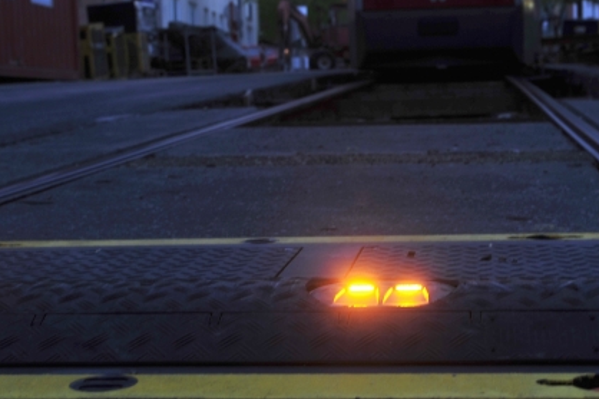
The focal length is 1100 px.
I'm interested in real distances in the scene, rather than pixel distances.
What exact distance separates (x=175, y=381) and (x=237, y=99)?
9385mm

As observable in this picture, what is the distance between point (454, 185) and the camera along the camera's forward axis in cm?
396

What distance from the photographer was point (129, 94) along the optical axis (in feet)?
41.0

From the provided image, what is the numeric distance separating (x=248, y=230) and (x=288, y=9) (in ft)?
128

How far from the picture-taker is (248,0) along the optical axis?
59.5m

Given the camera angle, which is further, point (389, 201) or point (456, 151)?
point (456, 151)

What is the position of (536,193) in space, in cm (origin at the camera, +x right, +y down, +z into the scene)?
(80, -2, 371)

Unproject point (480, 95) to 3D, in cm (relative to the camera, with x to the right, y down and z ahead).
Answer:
(193, -110, 1169)

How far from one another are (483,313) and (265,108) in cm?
723

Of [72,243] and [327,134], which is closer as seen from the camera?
[72,243]

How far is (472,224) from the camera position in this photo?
10.1 ft

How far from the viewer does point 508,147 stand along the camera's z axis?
5349mm

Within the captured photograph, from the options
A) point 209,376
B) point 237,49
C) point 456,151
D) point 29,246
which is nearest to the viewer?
point 209,376

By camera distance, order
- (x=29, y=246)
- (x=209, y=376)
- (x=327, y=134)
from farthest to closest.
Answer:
(x=327, y=134)
(x=29, y=246)
(x=209, y=376)

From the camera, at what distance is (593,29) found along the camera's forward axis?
168 feet

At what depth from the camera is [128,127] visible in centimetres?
727

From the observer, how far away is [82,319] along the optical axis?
1793 millimetres

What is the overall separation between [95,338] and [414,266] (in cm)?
65

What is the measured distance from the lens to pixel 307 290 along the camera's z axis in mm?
1903

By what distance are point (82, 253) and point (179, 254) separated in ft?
0.74

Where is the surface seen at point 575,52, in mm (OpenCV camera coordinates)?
(7299, -3887, 29080)

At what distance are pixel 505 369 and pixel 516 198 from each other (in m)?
2.03

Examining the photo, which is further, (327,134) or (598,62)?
(598,62)
